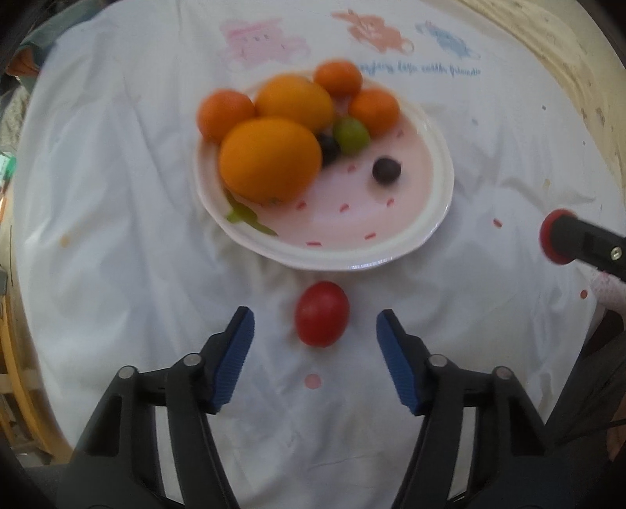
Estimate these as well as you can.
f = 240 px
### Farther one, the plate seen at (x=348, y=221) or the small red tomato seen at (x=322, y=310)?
plate

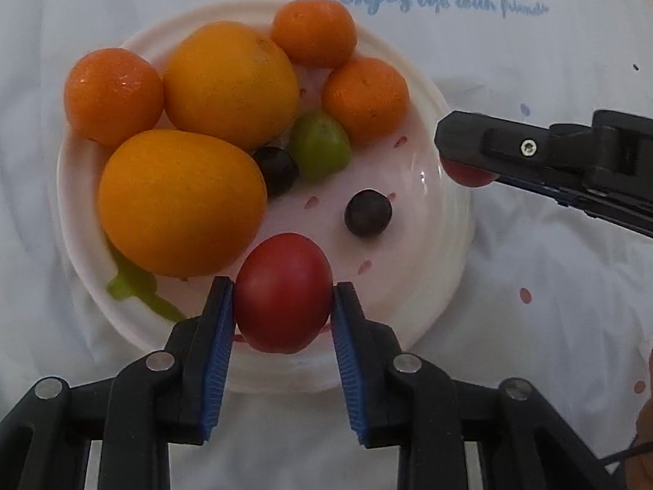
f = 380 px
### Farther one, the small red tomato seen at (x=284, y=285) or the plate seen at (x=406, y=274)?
plate

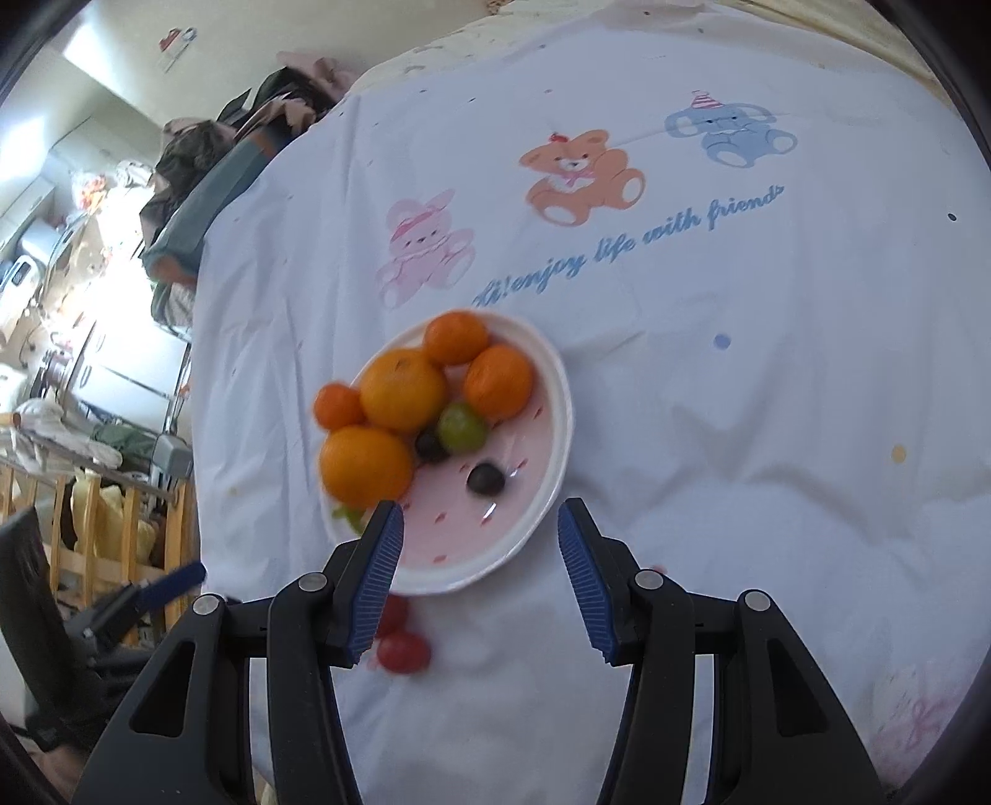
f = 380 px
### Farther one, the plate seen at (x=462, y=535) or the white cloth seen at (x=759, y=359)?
plate

